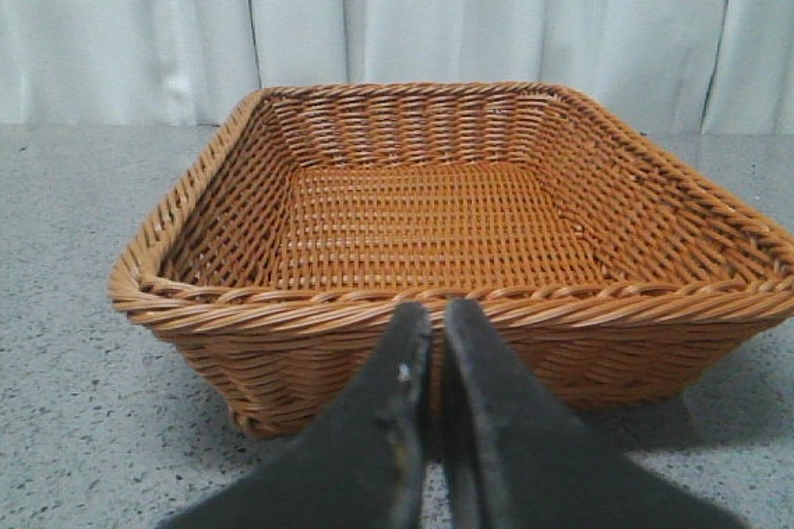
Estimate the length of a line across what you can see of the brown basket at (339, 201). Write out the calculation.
Real span ≈ 24.7 cm
Edge pixels: (112, 275), (764, 217)
Apparent span = √((764 − 112)² + (275 − 217)²) = 655 px
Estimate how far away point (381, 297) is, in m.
0.217
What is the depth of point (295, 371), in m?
0.233
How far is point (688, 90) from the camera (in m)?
0.668
